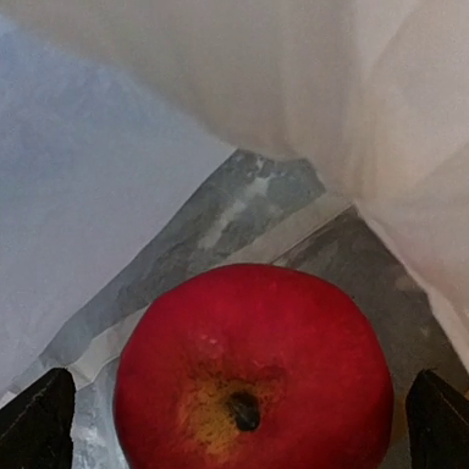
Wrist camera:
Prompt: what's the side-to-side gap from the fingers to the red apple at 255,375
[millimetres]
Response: right: 3 mm

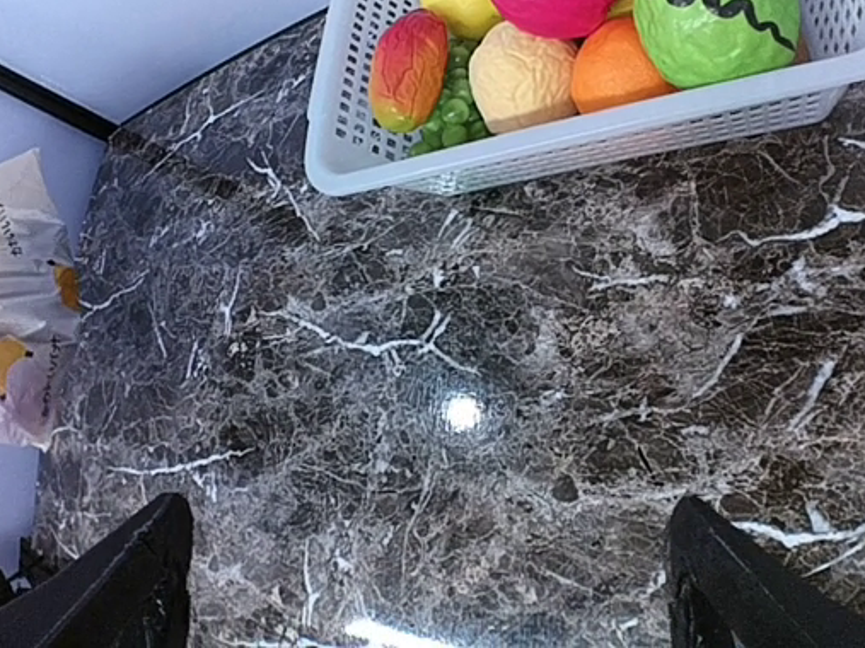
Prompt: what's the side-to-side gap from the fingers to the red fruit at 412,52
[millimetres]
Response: left: 12 mm

